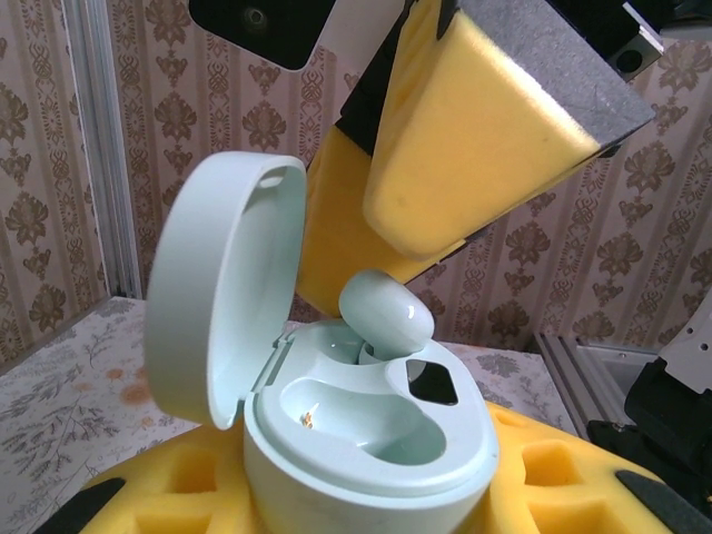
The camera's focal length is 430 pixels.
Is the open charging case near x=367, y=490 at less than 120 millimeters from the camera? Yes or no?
Yes

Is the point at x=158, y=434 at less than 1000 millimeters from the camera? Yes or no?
Yes

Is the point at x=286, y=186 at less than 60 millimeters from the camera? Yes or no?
No

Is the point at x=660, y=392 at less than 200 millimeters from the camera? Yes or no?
No

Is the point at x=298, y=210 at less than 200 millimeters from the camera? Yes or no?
Yes

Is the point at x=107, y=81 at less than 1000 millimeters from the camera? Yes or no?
Yes

